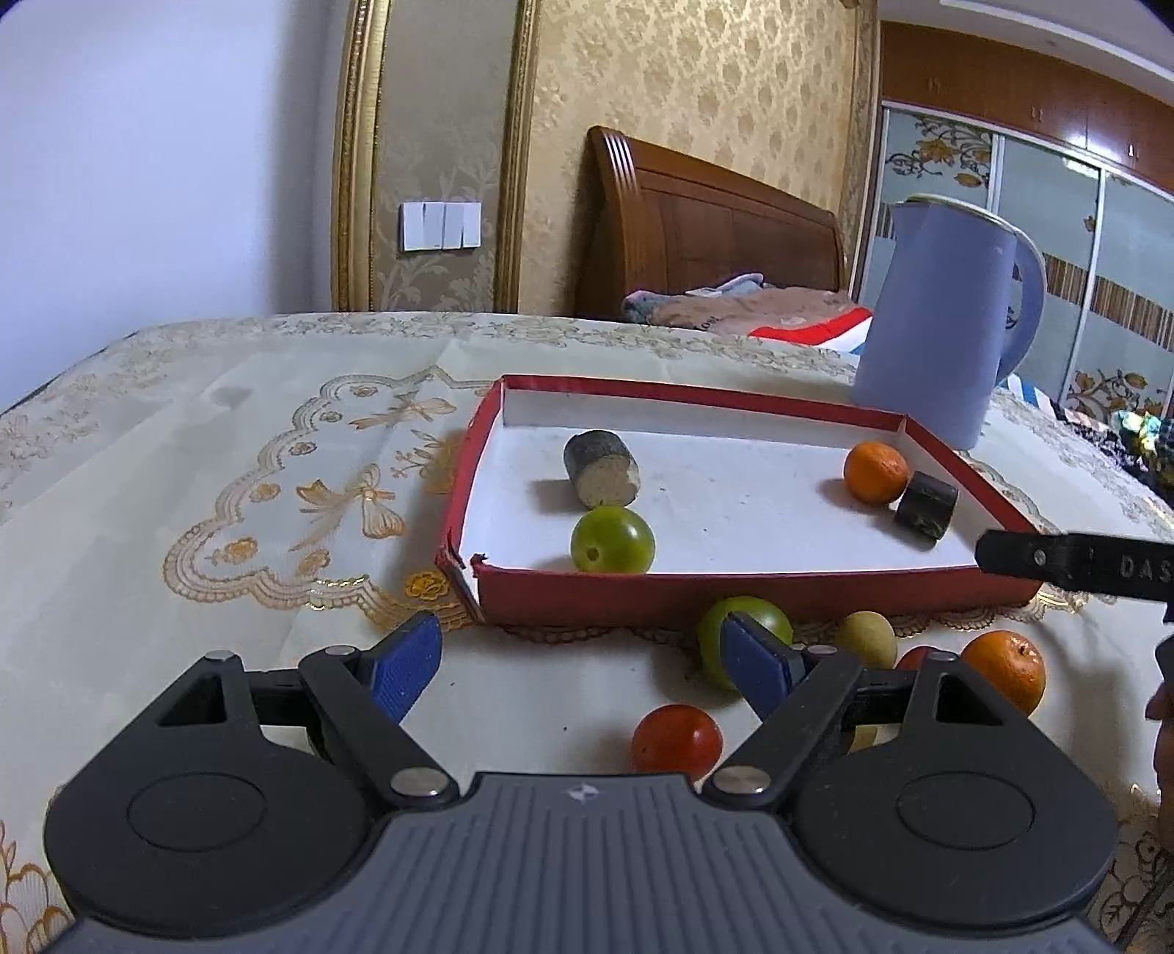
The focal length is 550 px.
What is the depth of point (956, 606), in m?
0.223
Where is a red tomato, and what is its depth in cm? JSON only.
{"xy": [674, 737], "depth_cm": 14.4}
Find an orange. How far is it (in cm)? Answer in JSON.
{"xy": [874, 468], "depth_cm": 29.8}
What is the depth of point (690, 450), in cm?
34.9
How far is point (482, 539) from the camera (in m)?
0.241
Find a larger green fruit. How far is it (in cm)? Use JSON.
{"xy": [613, 538], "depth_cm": 21.1}
